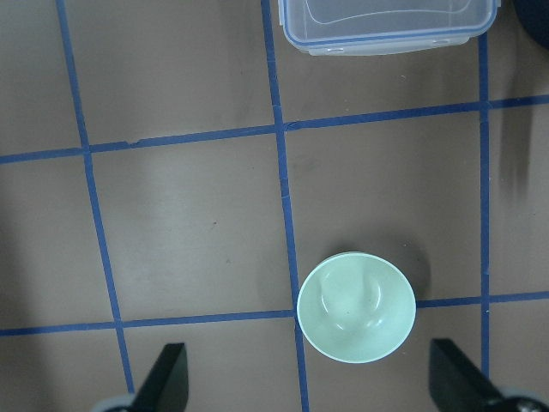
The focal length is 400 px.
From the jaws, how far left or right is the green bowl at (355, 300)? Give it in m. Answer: About 0.088 m right.
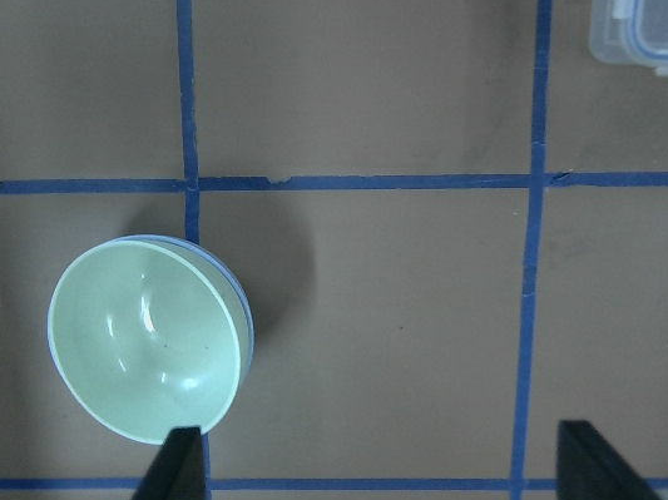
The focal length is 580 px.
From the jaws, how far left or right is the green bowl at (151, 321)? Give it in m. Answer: About 0.149 m left.
